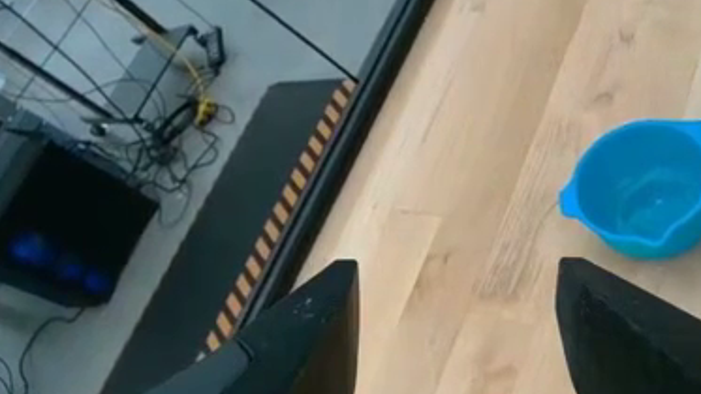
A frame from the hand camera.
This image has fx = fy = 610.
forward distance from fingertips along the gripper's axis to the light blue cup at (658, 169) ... 22.8 cm
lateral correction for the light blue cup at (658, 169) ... right
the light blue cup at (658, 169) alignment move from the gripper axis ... right: 13.2 cm, down: 5.1 cm
